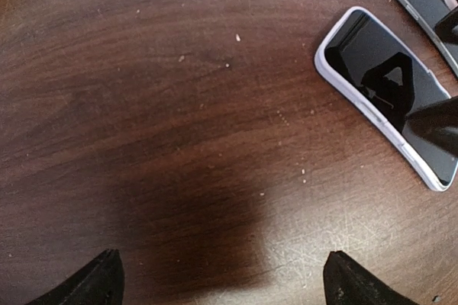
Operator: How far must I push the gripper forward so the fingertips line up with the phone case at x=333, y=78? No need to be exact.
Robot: 0.09 m
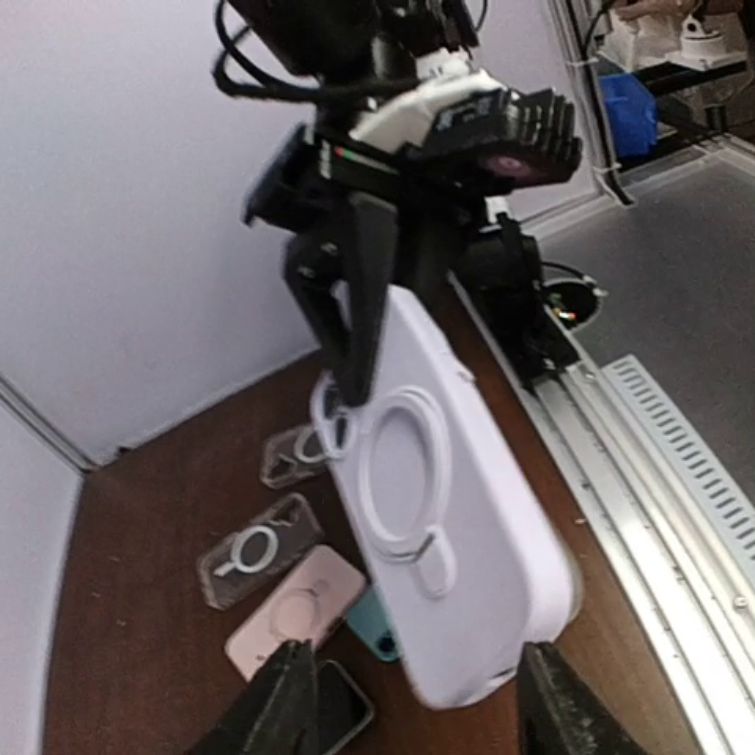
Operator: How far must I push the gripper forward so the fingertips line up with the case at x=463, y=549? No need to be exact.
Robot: 0.05 m
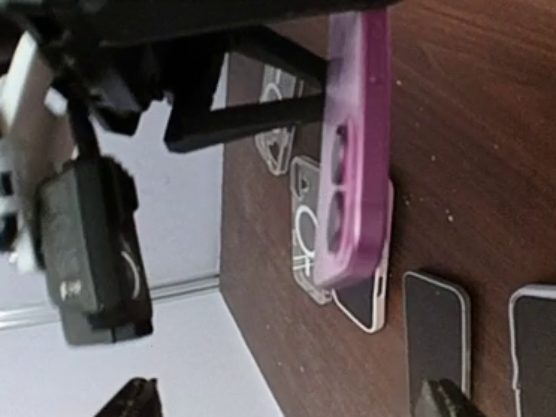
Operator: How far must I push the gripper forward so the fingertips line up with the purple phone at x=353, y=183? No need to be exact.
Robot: 0.04 m
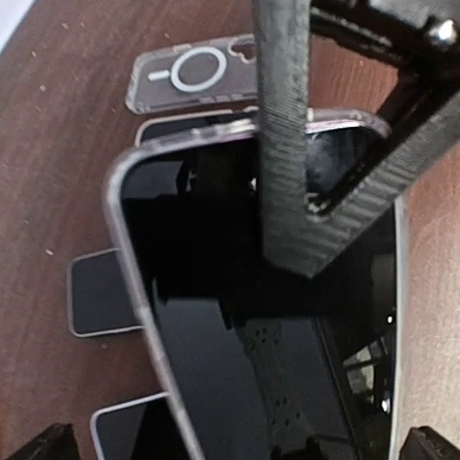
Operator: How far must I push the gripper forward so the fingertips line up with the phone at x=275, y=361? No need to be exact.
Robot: 0.03 m
